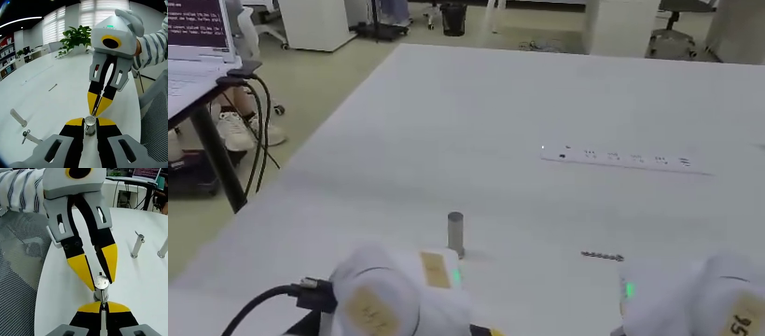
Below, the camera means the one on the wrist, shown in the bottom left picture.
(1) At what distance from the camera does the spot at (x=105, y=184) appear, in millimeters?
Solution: About 1457 millimeters from the camera.
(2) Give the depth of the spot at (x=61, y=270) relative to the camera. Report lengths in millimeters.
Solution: Depth: 213 millimeters.
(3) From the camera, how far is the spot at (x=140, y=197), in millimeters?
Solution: Roughly 1427 millimeters from the viewpoint.
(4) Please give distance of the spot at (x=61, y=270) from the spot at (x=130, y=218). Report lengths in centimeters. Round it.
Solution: Roughly 34 centimeters.
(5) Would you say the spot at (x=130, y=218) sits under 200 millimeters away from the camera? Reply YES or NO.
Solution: NO
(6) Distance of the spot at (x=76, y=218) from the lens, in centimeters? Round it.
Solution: Estimated at 38 centimeters.
